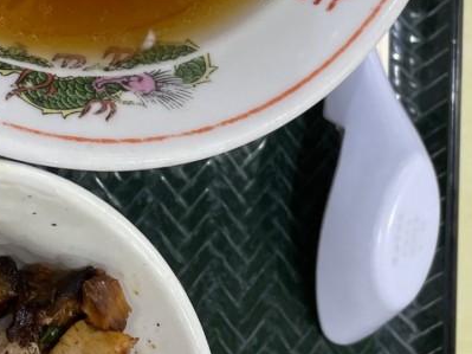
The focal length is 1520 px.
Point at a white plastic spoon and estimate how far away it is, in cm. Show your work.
Pixel: (373, 208)
Opposite edges: (366, 335), (377, 56)
Apparent size = √((377 - 366)² + (335 - 56)²) = 279 px
Real size ≈ 6.9 cm
Depth = focal length × real size / apparent size = 1520 × 6.9 / 279 = 37.6 cm
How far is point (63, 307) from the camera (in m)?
0.330
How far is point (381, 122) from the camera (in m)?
0.381
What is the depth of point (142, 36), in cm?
35.0
